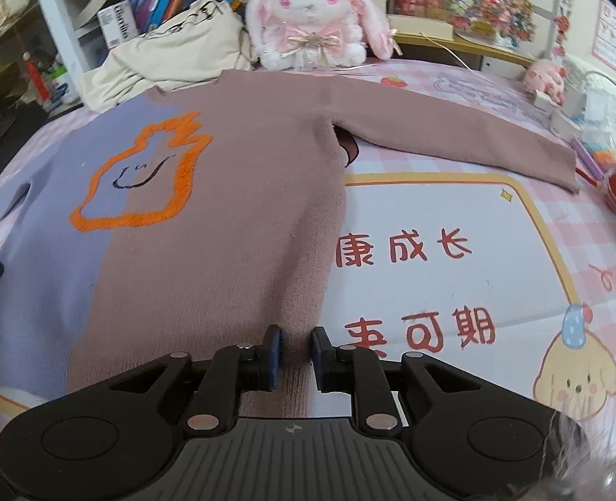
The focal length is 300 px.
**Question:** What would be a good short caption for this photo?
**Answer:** Robot gripper handling a two-tone sweater

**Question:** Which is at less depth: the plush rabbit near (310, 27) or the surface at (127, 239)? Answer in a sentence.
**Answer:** For the plush rabbit near (310, 27) versus the surface at (127, 239), closer to the camera is the surface at (127, 239).

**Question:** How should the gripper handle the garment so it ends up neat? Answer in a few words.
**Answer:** Lift gently and smooth out folds

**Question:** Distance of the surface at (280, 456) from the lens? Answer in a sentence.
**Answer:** Relative to the camera, the surface at (280, 456) sits at a depth of 46 millimetres.

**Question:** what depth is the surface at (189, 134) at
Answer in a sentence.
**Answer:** The distance between the camera and the surface at (189, 134) comes out to 296 millimetres.

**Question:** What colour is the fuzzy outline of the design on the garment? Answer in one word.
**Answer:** Orange

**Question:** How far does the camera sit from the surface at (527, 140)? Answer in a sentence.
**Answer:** Looking through the camera, the surface at (527, 140) is about 271 millimetres away.

